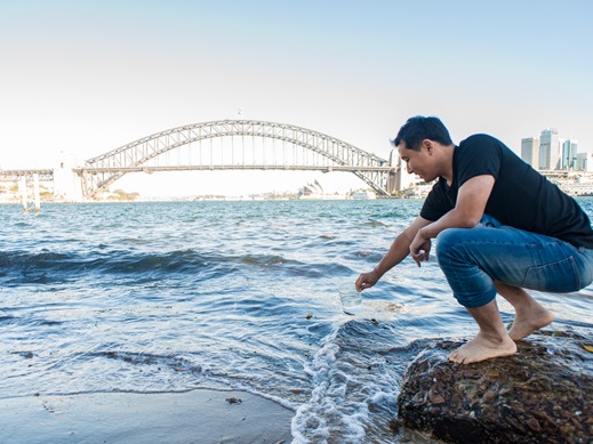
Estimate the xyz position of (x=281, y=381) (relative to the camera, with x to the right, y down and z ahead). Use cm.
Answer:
(-7, 79, 217)

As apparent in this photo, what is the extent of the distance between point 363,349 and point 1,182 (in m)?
84.6

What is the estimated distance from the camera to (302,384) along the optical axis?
2.15 metres

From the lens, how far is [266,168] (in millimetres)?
63521

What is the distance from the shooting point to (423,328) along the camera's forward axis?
124 inches

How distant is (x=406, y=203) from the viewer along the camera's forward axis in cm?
5114

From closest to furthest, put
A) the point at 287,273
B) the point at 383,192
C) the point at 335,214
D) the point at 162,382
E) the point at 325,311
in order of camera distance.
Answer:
the point at 162,382 → the point at 325,311 → the point at 287,273 → the point at 335,214 → the point at 383,192

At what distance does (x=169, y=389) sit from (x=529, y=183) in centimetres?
177

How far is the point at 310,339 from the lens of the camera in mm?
2903

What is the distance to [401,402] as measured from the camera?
1802 millimetres

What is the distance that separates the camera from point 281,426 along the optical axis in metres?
1.70

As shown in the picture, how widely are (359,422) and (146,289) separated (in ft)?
11.5

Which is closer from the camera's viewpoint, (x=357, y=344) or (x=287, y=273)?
(x=357, y=344)

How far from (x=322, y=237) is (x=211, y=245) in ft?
8.91

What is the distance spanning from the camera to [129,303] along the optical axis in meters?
4.00

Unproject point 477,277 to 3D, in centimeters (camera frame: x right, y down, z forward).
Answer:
(69, 22, 172)

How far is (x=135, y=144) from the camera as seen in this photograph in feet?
243

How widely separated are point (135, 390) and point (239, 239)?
318 inches

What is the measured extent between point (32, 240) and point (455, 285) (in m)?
10.4

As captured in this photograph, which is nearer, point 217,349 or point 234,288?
point 217,349

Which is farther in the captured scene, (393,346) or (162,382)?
(393,346)

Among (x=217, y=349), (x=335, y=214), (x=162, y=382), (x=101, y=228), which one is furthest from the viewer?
(x=335, y=214)

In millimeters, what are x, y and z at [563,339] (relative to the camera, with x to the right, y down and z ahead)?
(1211, 535, 2056)
